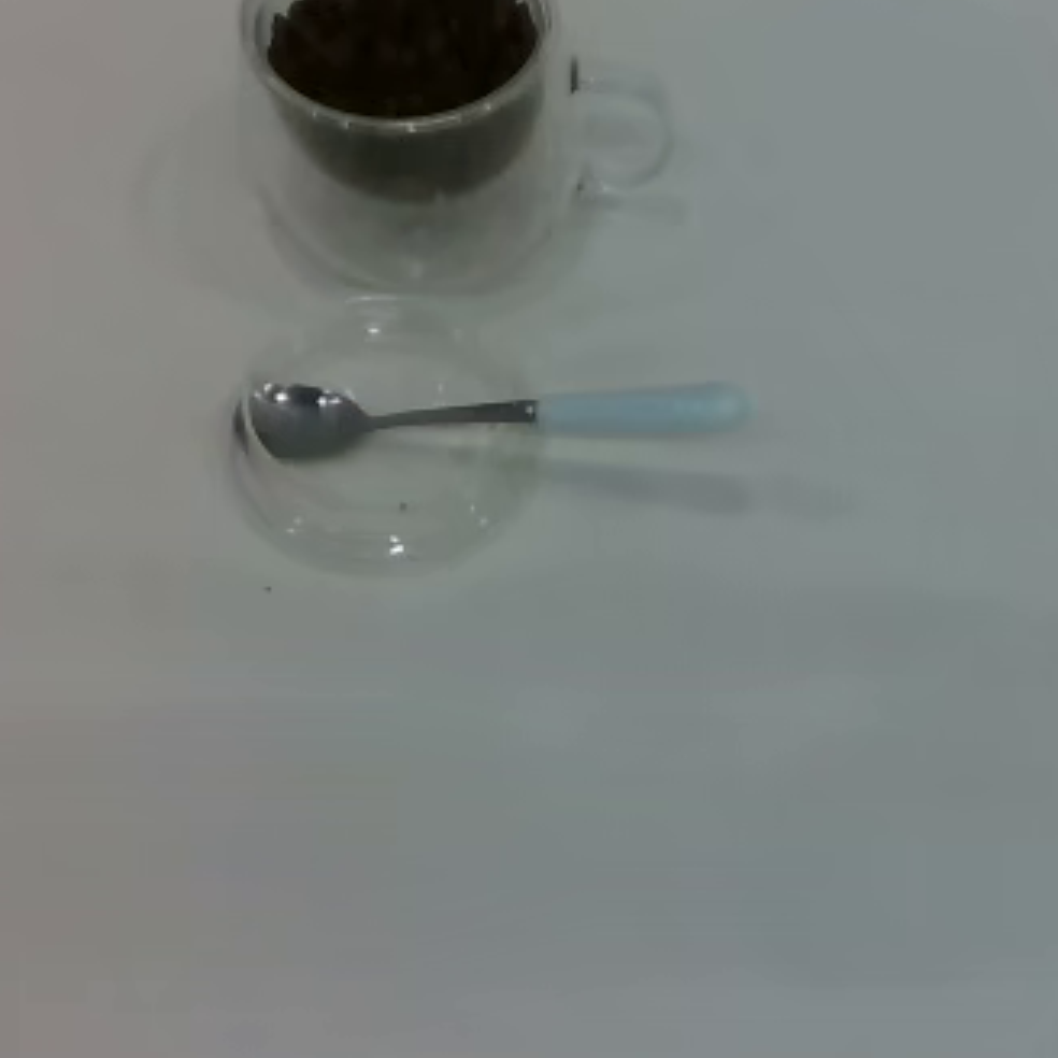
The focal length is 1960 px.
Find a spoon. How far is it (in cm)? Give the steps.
Position in the image: (298, 417)
Edge pixels: (249, 420), (740, 424)
Apparent span = √((740 - 249)² + (424 - 420)²) = 491 px
Actual span ≈ 13.7 cm
Depth = focal length × actual span / apparent span = 1960 × 13.7 / 491 = 54.7 cm
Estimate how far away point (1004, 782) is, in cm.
51.4
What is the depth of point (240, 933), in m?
0.475
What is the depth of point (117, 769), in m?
0.493
